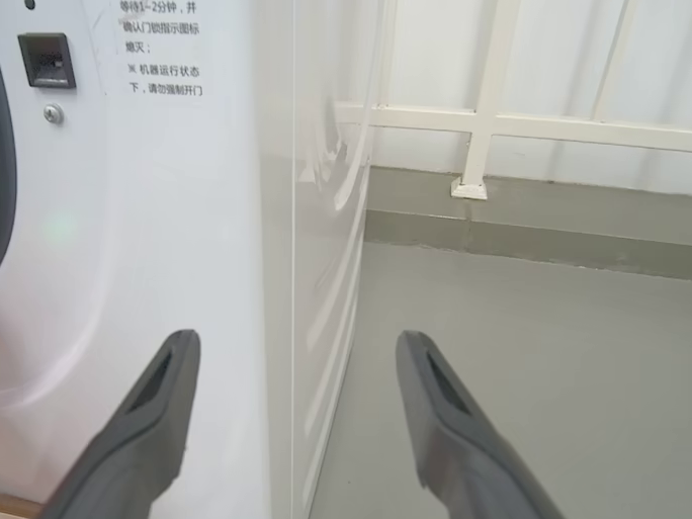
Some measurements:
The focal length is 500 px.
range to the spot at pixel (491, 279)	0.99 meters
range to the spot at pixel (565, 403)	0.71 meters
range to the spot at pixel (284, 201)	0.24 meters
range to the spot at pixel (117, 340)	0.25 meters
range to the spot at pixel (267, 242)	0.22 meters
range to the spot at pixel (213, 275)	0.22 meters
